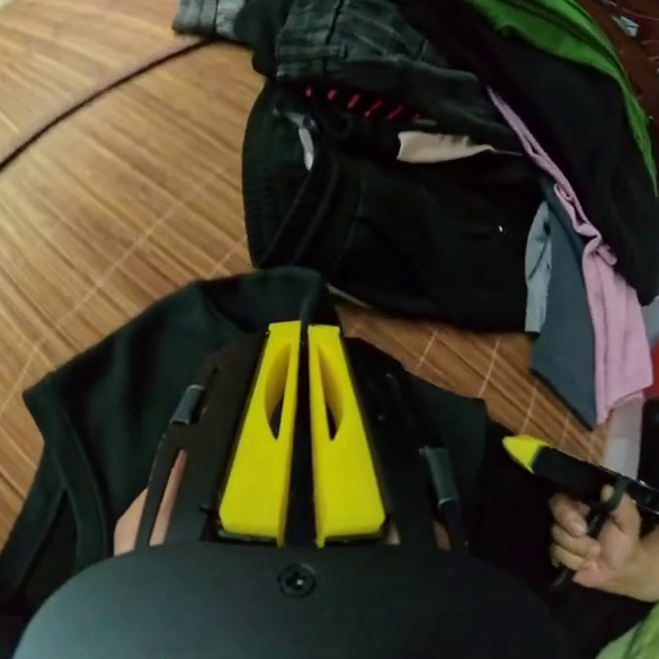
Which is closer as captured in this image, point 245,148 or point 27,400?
point 27,400

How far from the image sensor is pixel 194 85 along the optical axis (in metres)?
0.28

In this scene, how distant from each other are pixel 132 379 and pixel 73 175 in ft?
0.69

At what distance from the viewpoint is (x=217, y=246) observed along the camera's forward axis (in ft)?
0.81

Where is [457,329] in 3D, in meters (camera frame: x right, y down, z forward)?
(0.127, 0.000, 0.302)

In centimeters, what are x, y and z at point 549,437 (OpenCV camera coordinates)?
(25.7, 12.2, 30.9)

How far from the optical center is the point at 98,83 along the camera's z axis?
241mm

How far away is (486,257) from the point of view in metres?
0.32

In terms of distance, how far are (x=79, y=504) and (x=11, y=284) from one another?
0.19 m

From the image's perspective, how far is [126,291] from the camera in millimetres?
213

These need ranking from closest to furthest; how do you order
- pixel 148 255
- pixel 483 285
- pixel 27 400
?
pixel 27 400, pixel 148 255, pixel 483 285

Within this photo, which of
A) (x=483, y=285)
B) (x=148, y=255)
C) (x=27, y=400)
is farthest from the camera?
(x=483, y=285)

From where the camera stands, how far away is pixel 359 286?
0.26m

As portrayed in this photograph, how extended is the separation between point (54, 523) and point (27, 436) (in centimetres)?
6.8

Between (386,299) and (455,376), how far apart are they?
0.10 metres

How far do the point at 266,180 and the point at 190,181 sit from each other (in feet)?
0.24

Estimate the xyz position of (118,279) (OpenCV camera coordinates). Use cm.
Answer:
(-16.4, -4.0, 21.2)

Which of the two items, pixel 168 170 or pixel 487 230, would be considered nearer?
pixel 168 170

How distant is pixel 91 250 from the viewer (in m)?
0.21

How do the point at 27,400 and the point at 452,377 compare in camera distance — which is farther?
the point at 452,377

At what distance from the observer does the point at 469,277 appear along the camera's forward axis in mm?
304

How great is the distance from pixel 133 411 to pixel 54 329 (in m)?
0.10

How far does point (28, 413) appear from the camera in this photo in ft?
0.54
